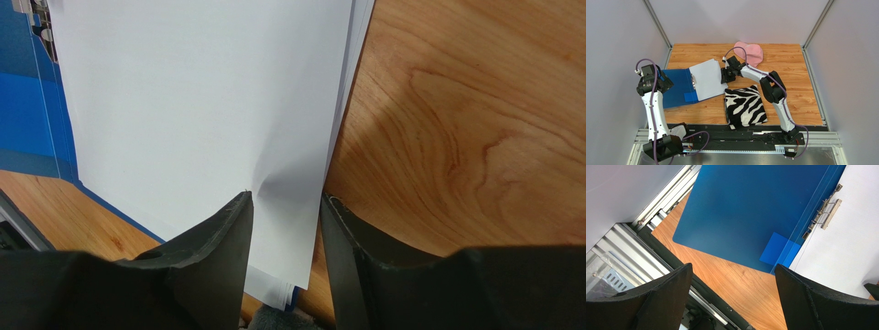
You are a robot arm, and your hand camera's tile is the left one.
(1) In the left-right direction, how far is the top sheet at pixel (199,96) from the fingers? Report lengths in millimetres.
Solution: Left by 50 mm.
(2) In the direction the gripper is pointing, how far off is the top sheet at pixel (199,96)? Report lengths in millimetres.
Solution: 55 mm.
